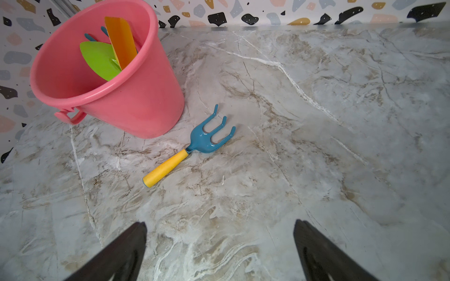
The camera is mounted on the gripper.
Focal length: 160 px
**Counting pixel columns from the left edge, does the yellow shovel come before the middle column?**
yes

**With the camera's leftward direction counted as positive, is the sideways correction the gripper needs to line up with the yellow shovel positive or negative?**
positive

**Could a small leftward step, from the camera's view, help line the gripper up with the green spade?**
yes

